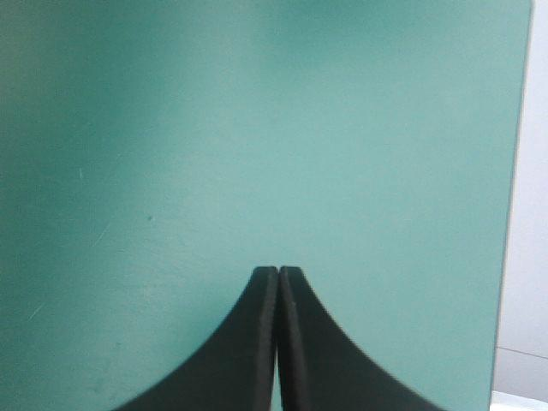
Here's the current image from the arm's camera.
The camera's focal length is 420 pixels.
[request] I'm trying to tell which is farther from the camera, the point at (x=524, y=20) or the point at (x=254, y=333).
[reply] The point at (x=524, y=20).
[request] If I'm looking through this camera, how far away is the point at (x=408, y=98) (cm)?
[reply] Around 42.9 cm.
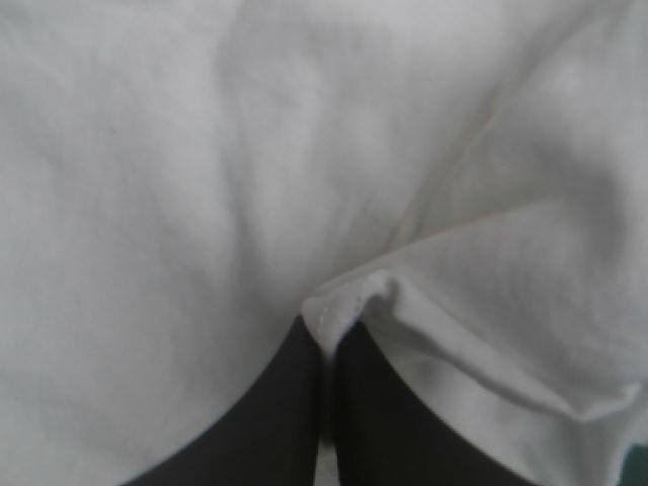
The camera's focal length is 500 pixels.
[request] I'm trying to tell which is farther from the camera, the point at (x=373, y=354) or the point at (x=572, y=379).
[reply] The point at (x=572, y=379).
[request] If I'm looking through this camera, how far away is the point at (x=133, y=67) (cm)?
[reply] Around 13.0 cm.
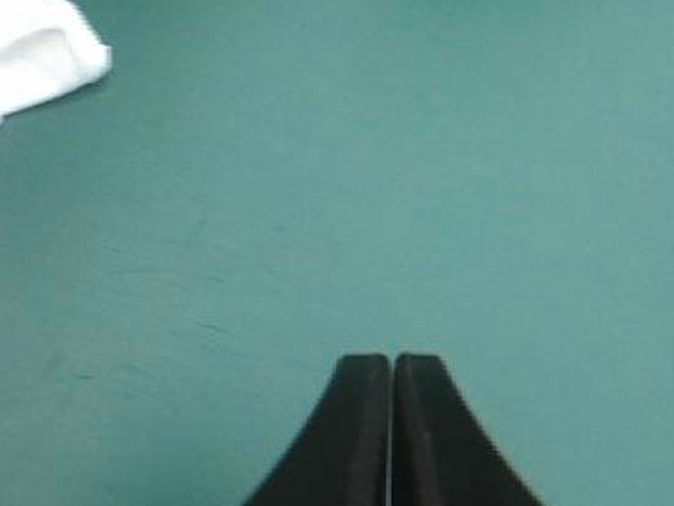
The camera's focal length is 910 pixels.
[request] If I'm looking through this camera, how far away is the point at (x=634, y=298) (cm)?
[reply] Around 44.9 cm.
